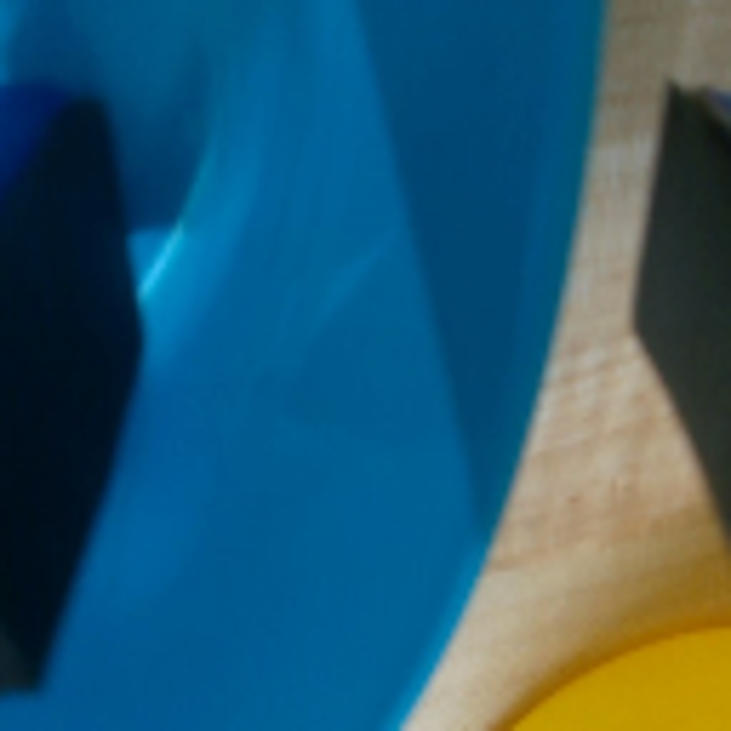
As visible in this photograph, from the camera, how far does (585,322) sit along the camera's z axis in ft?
0.324

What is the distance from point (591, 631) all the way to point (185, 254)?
9.1cm

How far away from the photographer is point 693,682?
133 mm

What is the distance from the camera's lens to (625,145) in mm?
86

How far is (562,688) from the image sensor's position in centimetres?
14.0

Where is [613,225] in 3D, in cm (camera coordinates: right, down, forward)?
(3.2, -1.3, 9.2)

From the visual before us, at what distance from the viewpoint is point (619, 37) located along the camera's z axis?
8.0 centimetres

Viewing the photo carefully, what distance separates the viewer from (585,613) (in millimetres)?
131

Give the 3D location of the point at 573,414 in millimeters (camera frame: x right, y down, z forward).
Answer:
(31, 6, 107)

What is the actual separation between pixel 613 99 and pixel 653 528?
0.062m

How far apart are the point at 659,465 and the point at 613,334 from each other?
0.96 inches

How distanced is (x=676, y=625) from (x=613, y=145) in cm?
8.1

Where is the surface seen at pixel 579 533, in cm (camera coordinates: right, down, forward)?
(3.6, 2.2, 12.0)

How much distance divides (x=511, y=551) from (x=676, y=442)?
0.030 m

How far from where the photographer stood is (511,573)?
123mm

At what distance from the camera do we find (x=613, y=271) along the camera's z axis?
0.095 m

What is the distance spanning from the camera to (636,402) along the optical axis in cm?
10.7

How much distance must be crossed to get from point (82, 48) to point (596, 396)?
7.7 centimetres
